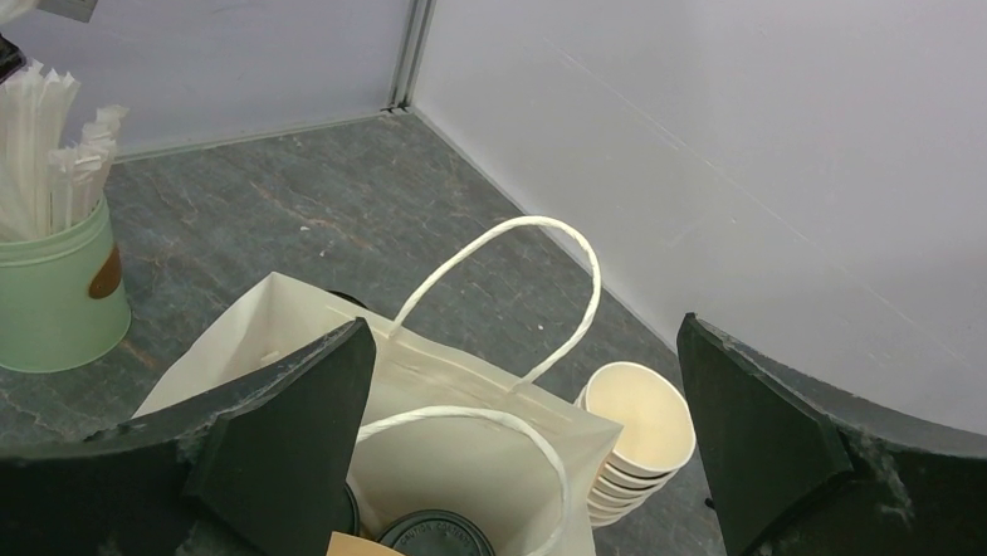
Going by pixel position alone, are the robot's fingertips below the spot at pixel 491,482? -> No
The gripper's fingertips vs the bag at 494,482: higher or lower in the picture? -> Higher
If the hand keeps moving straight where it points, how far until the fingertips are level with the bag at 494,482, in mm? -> 34 mm
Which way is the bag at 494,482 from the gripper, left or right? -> Left
